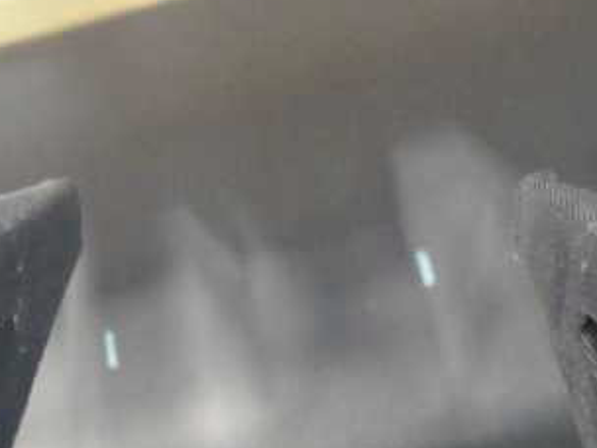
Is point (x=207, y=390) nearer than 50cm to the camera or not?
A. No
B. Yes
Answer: B. Yes
